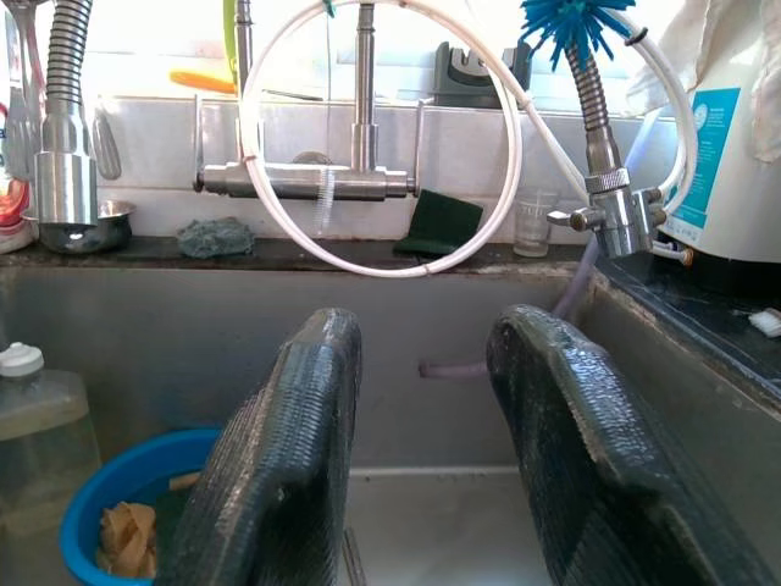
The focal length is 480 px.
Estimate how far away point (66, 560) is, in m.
0.340
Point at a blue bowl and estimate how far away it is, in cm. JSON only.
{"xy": [83, 519], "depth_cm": 38.1}
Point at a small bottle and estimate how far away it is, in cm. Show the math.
Location: (31, 416)
Edges: (50, 370), (50, 529)
Span in pixels = 529 - 370 = 159 px
Real span ~ 13.9 cm
Distance from the camera = focal length * real span / span in pixels = 480 * 13.9 / 159 = 42.0 cm
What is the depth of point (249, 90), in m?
0.381
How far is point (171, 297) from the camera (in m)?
0.420
